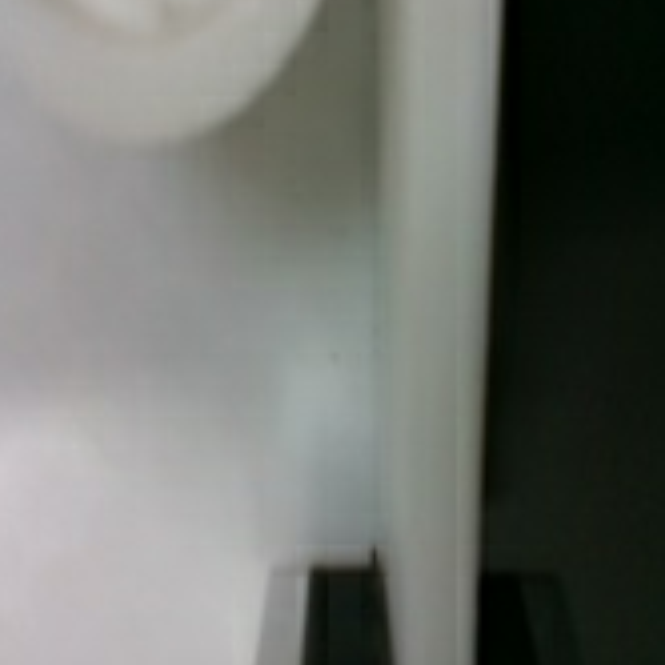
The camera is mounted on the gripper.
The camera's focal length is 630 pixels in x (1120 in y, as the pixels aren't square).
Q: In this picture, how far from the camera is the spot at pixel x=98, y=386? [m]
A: roughly 0.091 m
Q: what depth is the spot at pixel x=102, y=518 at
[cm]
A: roughly 9.6 cm
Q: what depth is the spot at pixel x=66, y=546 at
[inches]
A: roughly 3.8 in
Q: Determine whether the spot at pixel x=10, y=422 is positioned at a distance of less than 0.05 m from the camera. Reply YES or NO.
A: NO
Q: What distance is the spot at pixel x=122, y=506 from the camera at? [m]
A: roughly 0.096 m
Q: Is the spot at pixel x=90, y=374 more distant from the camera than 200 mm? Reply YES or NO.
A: NO
